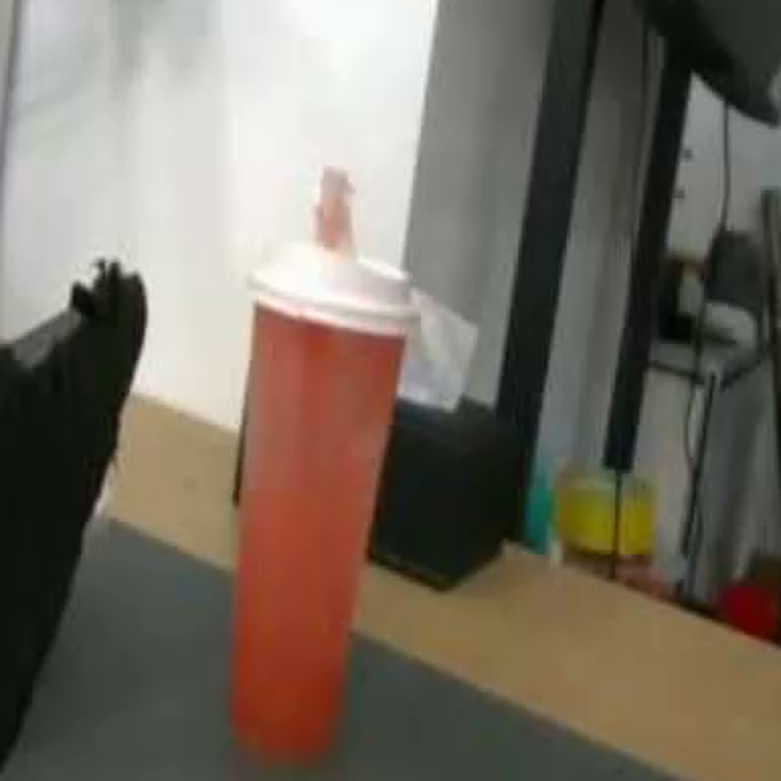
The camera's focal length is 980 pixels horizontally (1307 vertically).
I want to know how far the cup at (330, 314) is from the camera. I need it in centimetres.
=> 46.5 cm
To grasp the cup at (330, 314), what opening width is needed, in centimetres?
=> 6.6 cm
